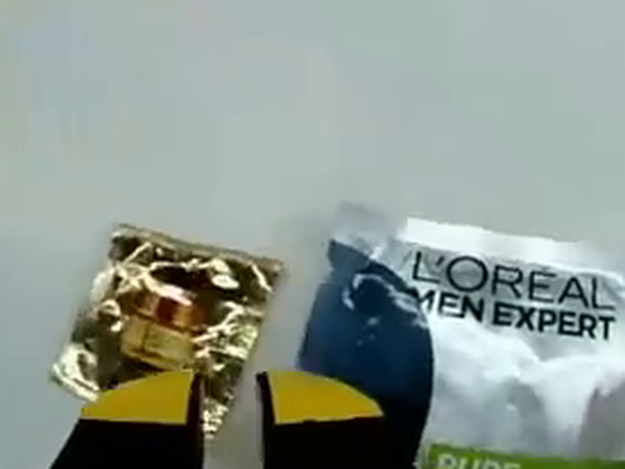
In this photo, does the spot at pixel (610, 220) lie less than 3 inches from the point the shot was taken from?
nope
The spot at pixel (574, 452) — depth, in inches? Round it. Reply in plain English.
The spot at pixel (574, 452) has a depth from the camera of 4 inches.
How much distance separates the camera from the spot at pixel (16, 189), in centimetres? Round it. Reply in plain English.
The spot at pixel (16, 189) lies at roughly 18 centimetres from the camera.
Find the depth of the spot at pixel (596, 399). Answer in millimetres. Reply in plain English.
From the viewpoint of this photo, the spot at pixel (596, 399) is 114 millimetres away.
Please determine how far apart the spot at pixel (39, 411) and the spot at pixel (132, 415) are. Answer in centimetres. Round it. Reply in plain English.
The direct distance between the spot at pixel (39, 411) and the spot at pixel (132, 415) works out to 8 centimetres.
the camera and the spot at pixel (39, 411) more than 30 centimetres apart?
nope
